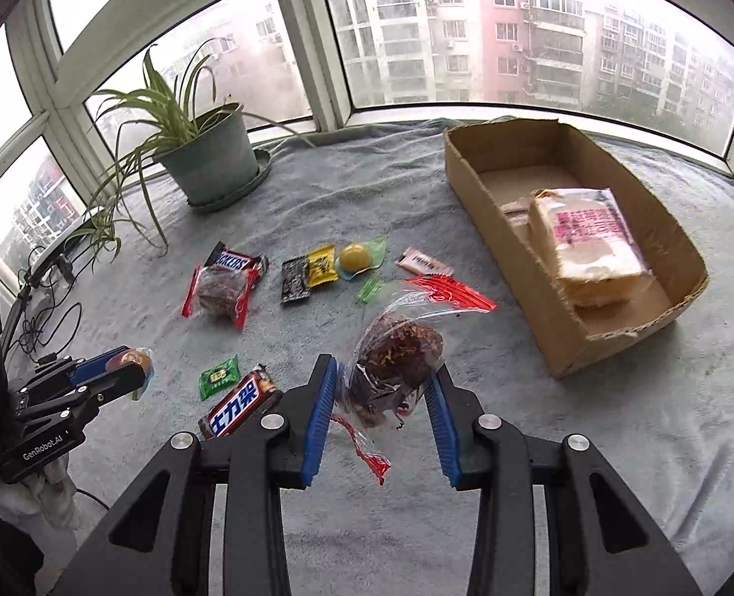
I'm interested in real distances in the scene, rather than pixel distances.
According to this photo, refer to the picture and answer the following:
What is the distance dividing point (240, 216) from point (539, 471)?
1.274ft

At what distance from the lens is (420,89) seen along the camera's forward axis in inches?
15.33

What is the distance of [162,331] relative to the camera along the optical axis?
27.2 cm

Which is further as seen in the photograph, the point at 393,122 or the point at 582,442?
the point at 393,122

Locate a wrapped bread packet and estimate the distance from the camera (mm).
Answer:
[593,241], 182 mm

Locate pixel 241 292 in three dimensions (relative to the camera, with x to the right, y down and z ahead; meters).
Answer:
(-0.109, -0.004, 0.250)

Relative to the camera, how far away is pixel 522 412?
0.169 metres

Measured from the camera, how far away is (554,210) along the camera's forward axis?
0.212 metres

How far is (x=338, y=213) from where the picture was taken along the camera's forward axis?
1.036 ft

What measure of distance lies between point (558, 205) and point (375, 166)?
0.227 metres

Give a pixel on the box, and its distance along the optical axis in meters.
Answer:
(474, 182), 0.221 meters

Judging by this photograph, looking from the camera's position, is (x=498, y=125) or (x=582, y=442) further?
(x=498, y=125)

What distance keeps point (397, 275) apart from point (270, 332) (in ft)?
0.382

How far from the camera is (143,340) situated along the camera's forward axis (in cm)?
27.0

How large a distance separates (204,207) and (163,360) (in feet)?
0.740

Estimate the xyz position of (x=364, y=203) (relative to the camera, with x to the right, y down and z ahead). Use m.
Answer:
(-0.003, -0.101, 0.317)

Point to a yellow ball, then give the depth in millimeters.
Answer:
[355, 259], 256 millimeters

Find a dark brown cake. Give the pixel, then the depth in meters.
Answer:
(400, 345), 0.100 meters

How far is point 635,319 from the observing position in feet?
0.577

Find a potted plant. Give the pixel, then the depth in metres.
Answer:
[212,157], 0.321 metres

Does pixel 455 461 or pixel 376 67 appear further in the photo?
pixel 376 67

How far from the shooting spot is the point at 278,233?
0.315 m
